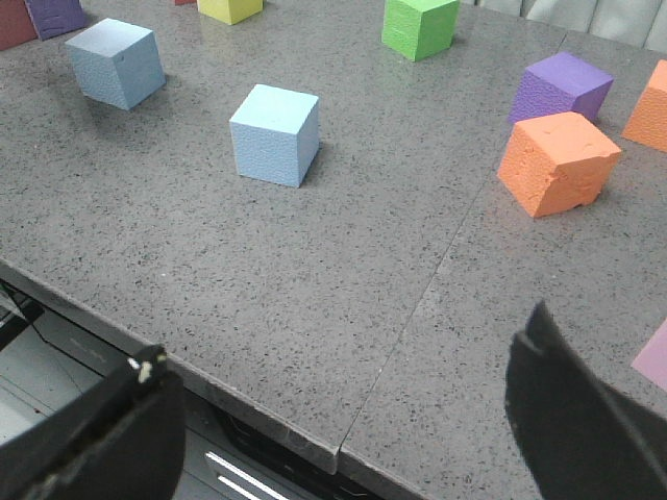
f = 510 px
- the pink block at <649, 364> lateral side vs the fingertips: right
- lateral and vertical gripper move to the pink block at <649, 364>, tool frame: 20.5 cm right, 12.5 cm down
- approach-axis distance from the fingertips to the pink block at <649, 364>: 19.2 cm
